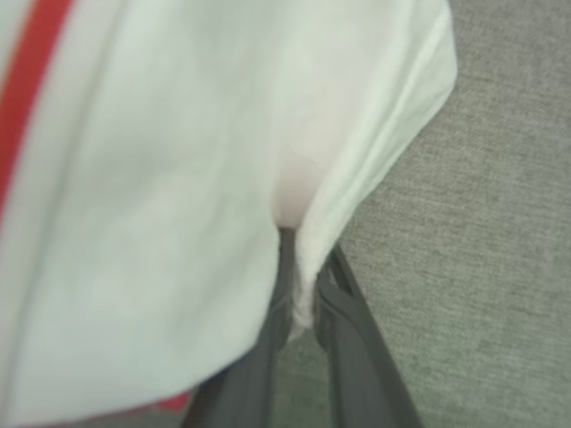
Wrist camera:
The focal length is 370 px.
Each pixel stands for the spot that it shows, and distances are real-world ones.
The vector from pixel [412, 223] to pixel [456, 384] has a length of 4 cm.
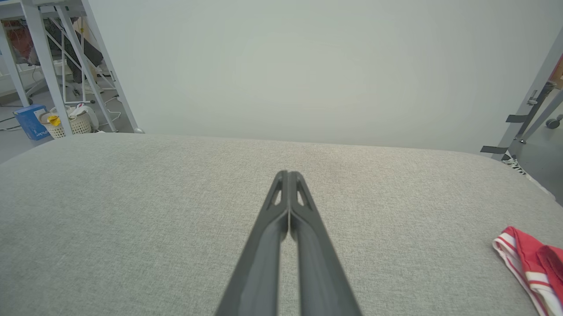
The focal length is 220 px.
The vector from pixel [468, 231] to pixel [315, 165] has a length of 21 cm.
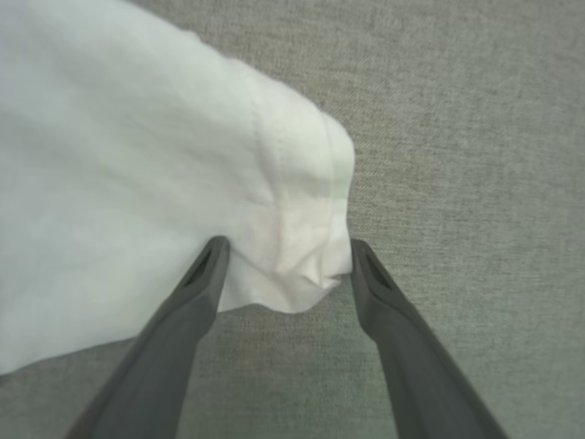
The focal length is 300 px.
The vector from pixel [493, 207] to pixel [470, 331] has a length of 4 cm.
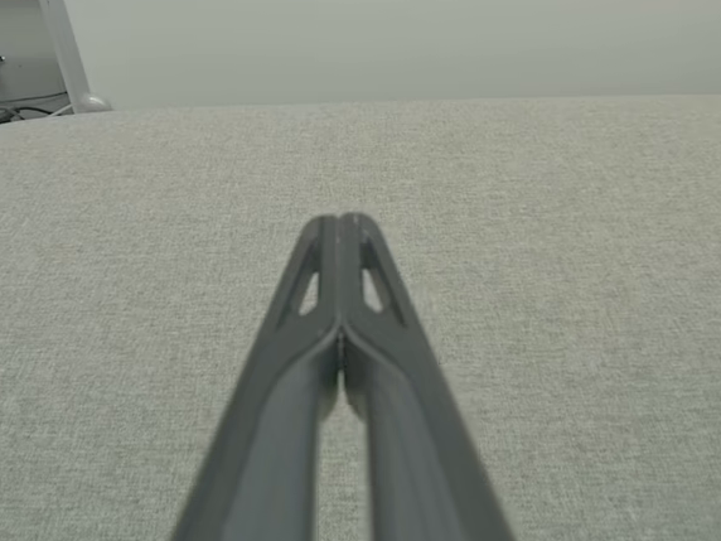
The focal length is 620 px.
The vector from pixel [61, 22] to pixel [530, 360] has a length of 60 cm.
